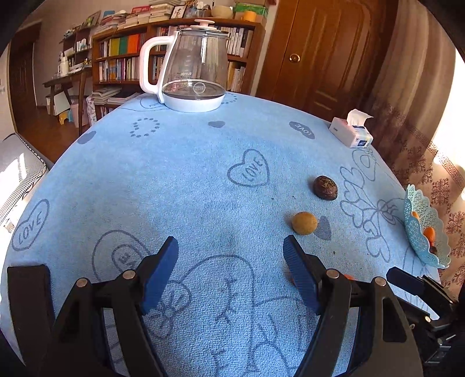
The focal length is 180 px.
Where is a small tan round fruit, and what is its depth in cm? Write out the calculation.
Location: (304, 221)
Edge pixels: (304, 211), (304, 235)
Size in the image = 235 - 211 = 24 px
True size ~ 2.6 cm
Distance from the camera = focal length * true size / size in the image = 180 * 2.6 / 24 = 19.5 cm
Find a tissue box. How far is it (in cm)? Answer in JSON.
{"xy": [354, 136], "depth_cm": 37.2}
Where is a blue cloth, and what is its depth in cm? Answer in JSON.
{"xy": [221, 179], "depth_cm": 22.2}
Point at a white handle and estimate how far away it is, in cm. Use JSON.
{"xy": [155, 89], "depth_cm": 31.9}
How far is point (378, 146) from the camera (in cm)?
75.1
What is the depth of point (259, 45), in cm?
91.5
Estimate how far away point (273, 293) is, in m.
0.138
